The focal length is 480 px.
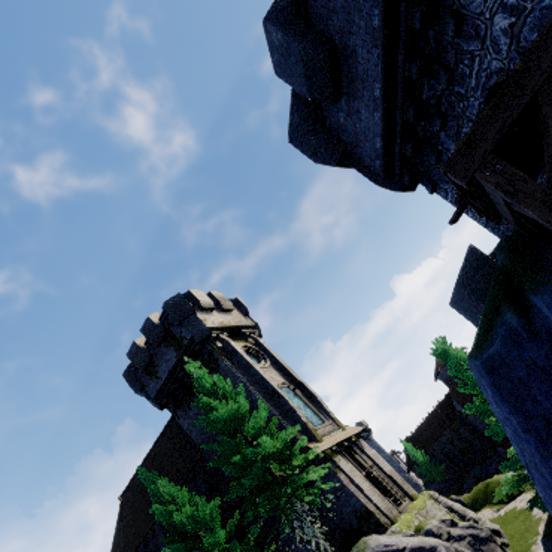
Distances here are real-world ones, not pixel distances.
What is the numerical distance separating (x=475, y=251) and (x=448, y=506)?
2208cm

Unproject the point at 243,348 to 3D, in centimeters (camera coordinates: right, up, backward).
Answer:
(-208, -529, -3365)

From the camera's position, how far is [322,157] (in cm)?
1314

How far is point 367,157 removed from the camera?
12.2 metres

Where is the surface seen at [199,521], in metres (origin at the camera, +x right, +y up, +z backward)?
(-3.79, -12.40, -23.06)

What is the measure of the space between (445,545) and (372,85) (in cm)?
1926

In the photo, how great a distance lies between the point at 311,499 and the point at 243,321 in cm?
1835

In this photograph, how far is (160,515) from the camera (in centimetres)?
2341

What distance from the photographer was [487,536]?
22.0m

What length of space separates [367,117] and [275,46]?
2.50 meters

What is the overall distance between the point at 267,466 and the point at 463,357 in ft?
33.2

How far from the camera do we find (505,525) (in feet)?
88.9

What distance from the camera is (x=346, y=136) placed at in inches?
489

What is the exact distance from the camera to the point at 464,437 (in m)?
60.3

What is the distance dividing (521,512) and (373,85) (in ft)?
92.3

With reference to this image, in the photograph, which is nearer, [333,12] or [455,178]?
[455,178]

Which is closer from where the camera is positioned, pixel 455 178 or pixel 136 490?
pixel 455 178

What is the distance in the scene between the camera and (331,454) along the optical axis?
27.1 m

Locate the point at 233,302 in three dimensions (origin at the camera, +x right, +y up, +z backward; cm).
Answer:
(-309, -231, -3805)

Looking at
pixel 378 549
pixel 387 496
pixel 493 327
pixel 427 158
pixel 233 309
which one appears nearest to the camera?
pixel 493 327

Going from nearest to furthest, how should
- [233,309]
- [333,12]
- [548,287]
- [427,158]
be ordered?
[548,287]
[333,12]
[427,158]
[233,309]

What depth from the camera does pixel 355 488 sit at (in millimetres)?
25647

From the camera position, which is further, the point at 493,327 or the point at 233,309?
the point at 233,309
